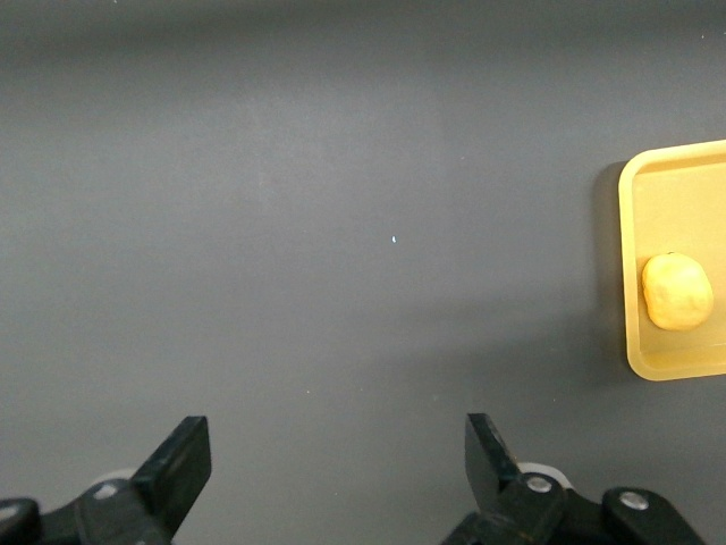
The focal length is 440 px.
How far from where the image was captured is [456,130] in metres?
0.503

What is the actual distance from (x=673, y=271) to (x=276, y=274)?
446 millimetres

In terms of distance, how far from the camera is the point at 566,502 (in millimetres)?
101

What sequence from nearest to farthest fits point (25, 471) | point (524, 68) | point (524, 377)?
point (524, 68)
point (524, 377)
point (25, 471)

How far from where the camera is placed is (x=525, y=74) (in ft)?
1.612

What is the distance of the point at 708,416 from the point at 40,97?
89.7 centimetres

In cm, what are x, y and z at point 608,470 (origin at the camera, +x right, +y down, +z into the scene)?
(30.9, 24.6, 55.5)

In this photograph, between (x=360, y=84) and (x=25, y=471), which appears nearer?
(x=360, y=84)

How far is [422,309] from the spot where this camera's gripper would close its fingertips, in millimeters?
380

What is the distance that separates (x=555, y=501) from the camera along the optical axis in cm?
9.9

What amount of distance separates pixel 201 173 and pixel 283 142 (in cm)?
10.5

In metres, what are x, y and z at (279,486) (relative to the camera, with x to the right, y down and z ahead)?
(-0.115, 0.276, 0.577)

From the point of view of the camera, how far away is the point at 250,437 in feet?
1.865

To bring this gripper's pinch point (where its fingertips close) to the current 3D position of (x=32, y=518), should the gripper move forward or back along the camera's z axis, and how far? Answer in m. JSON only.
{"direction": "back", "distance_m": 0.066}

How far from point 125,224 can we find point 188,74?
19.4cm

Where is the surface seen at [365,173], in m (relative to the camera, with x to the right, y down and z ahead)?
(-0.001, -0.122, 0.515)

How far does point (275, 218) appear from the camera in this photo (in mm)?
527

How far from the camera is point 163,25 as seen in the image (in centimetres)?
49.9

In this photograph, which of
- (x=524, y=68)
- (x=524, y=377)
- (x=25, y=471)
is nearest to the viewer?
(x=524, y=68)

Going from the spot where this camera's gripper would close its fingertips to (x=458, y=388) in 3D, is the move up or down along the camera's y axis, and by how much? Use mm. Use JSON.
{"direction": "down", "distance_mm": 77}

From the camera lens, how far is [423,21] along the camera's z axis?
488 mm

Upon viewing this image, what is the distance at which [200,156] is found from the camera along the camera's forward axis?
51.9cm

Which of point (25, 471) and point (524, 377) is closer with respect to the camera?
point (524, 377)

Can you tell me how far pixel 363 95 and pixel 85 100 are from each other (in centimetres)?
32.8

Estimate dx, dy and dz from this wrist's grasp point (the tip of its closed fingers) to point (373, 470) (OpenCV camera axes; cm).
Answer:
(2.0, 18.8, 40.4)

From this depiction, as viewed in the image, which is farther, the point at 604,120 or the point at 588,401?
the point at 588,401

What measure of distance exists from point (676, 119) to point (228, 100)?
0.511 meters
